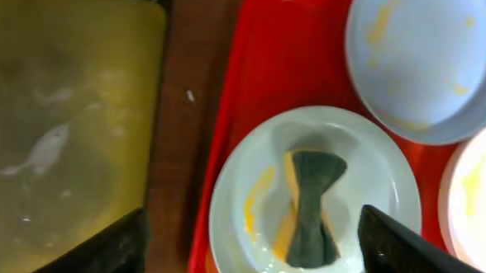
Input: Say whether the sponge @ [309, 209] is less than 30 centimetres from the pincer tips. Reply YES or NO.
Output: YES
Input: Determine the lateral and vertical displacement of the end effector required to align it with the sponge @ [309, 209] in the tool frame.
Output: right 4.3 centimetres, down 8.2 centimetres
